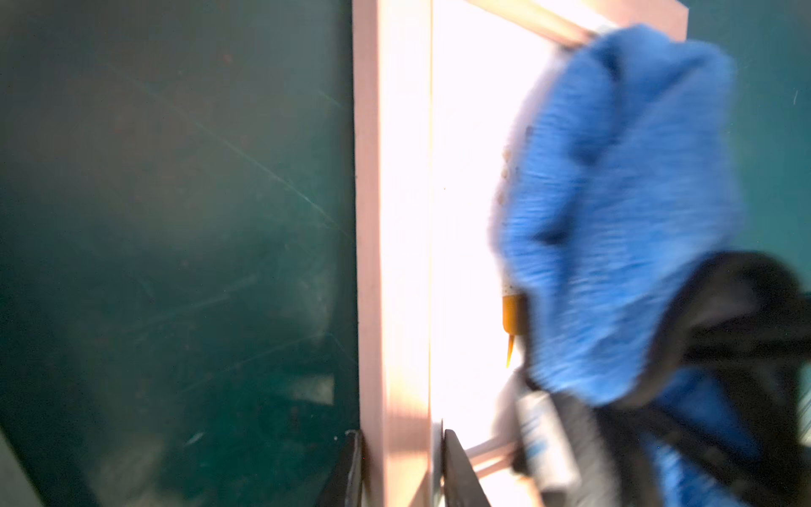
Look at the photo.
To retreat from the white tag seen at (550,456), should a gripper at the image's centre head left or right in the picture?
Left.

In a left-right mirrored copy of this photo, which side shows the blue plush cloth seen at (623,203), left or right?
Left.

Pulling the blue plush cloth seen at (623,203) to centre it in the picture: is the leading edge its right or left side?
Left.

